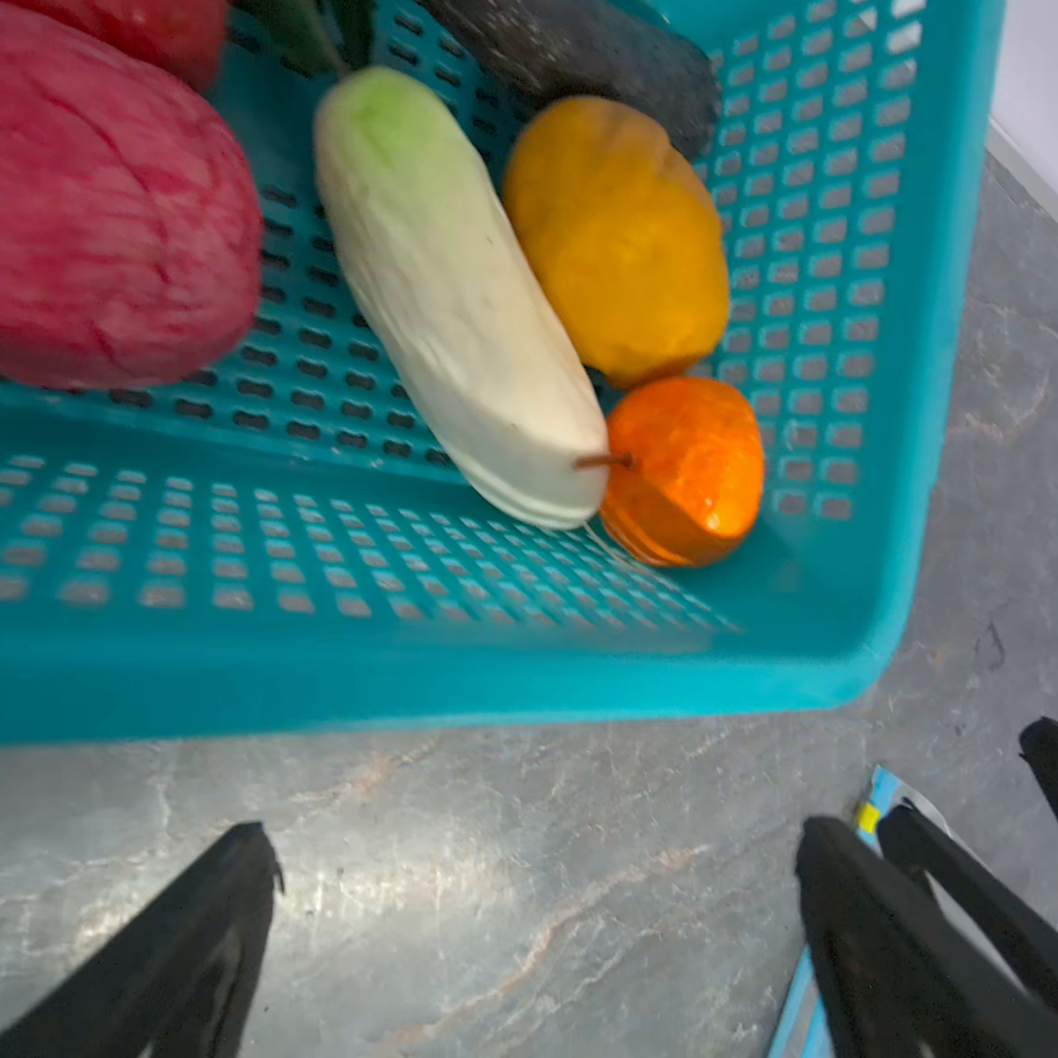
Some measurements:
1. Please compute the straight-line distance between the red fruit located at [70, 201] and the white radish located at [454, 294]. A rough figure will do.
About 82 millimeters
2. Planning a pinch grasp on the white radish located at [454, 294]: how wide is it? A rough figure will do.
About 47 millimeters
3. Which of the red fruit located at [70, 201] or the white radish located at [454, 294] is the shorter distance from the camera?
The red fruit
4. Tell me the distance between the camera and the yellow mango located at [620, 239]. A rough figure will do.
About 172 millimeters
